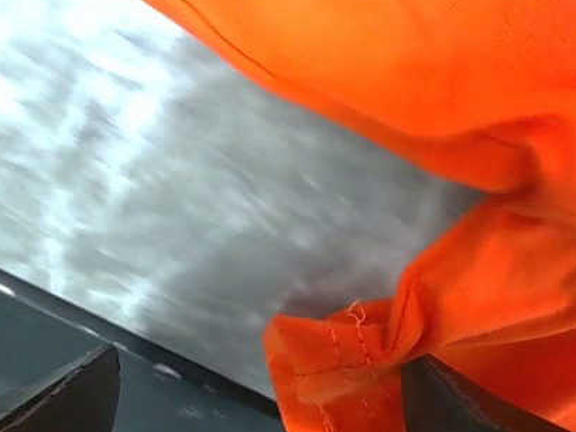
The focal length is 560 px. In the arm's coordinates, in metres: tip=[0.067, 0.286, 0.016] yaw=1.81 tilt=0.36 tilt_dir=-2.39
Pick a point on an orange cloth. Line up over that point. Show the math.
Orange cloth: pixel (549, 82)
Spot straight below the gripper: (262, 347)
Gap right in the image ≈ 0.059 m
Gap up in the image ≈ 0.072 m
Image right, in the arm's axes = (cos(yaw), sin(yaw)) = (cos(1.81), sin(1.81)) = (-0.237, 0.972)
Image up, in the arm's axes = (-sin(yaw), cos(yaw)) = (-0.972, -0.237)
Move = gap right × image right + gap up × image up = 0.059 × (-0.237, 0.972) + 0.072 × (-0.972, -0.237) = (-0.084, 0.040) m
Goal = tip + move = (0.067, 0.286) + (-0.084, 0.040) = (-0.017, 0.326) m
Length of the move = √((-0.084)² + 0.040²) = 0.093 m
Already lined up (within 0.02 m)? 0.093 ≥ 0.02, so no
